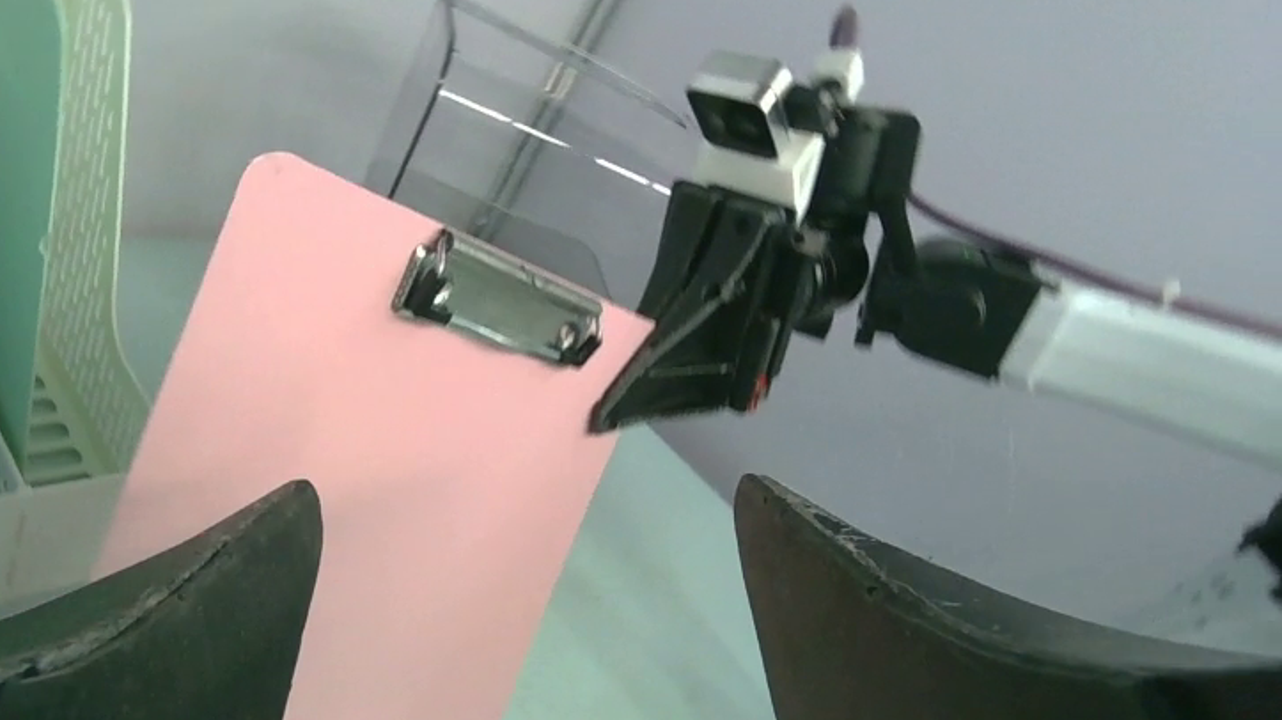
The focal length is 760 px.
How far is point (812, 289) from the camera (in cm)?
35.7
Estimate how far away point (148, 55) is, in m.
0.610
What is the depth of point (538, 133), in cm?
52.0
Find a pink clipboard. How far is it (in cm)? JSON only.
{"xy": [323, 391], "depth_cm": 22.4}
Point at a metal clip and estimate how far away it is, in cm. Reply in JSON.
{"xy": [470, 289], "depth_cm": 24.1}
